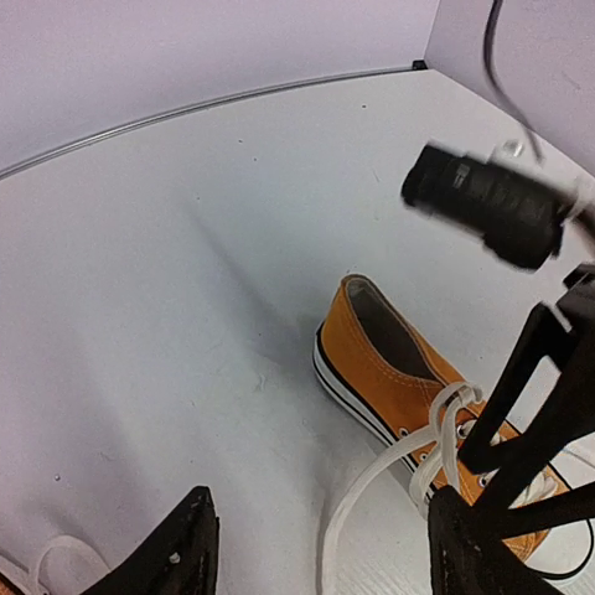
- Would a move to the left bring the gripper in line with the shoe seen at (378,368)?
= nope
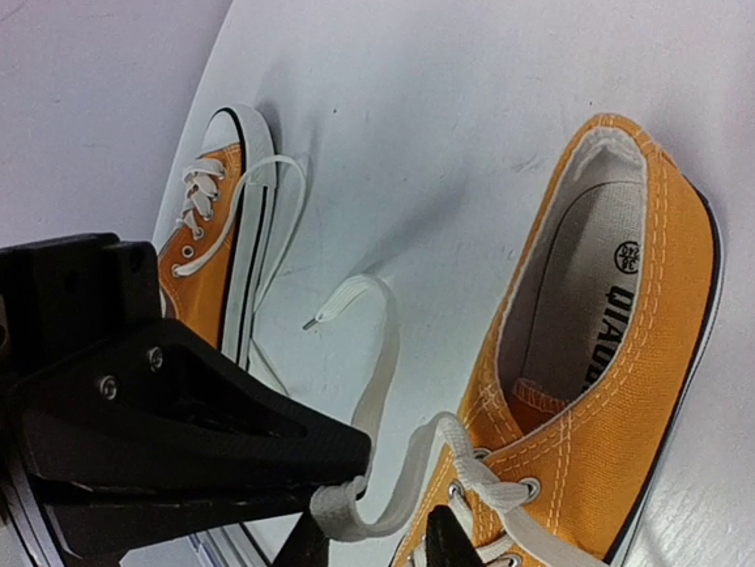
- Would a move to the left bring the gripper in line with the shoe seen at (218,263)?
= yep
